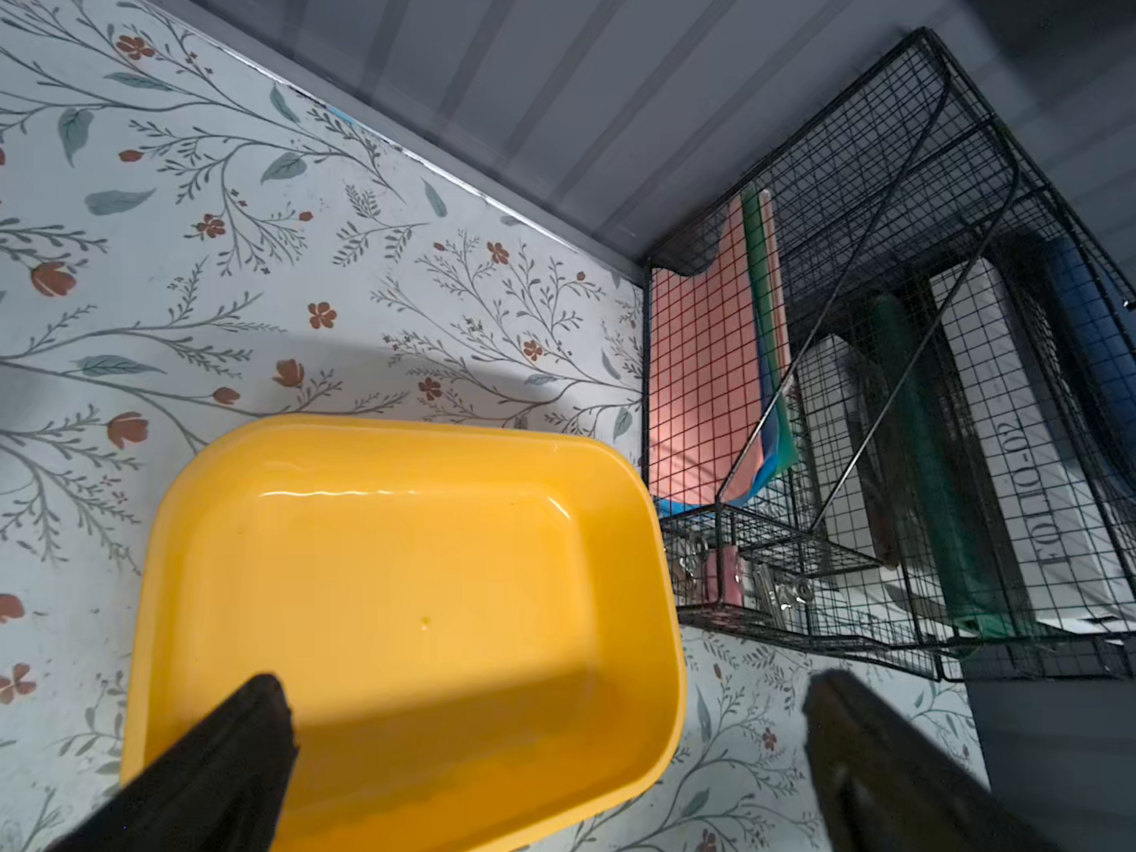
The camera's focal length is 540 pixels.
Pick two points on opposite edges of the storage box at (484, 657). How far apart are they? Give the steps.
Real size ≈ 24.1 cm
Endpoints: (136, 632), (686, 673)
Size in the image = sqrt((686 - 136)^2 + (673 - 632)^2) = 552 px
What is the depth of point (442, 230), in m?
0.386
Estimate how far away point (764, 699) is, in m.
0.404
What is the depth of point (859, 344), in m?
0.554
